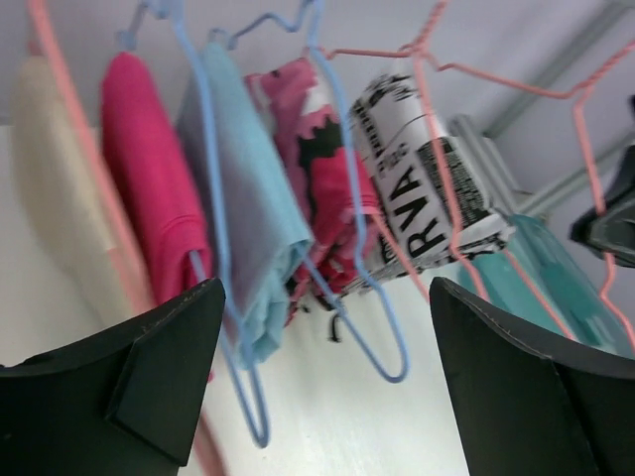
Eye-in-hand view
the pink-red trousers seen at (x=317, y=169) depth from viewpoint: 386 mm.
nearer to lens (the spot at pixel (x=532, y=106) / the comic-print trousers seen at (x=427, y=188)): The comic-print trousers seen at (x=427, y=188).
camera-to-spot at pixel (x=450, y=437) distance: 587 mm.
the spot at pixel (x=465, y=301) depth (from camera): 114 mm.
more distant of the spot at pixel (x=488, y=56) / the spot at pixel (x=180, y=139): The spot at pixel (x=488, y=56).
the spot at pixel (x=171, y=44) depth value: 581 mm.
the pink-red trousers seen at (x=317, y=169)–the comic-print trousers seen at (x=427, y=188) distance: 114 mm.
